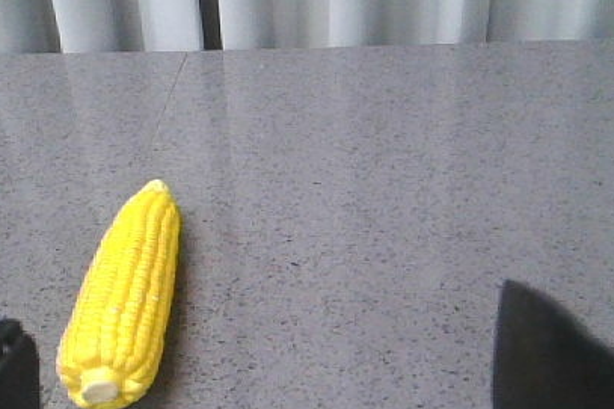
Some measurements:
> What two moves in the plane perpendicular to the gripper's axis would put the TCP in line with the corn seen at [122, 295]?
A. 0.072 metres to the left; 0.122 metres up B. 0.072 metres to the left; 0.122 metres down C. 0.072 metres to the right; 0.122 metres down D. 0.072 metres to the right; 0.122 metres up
B. 0.072 metres to the left; 0.122 metres down
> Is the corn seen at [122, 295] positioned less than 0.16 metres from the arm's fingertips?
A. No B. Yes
A. No
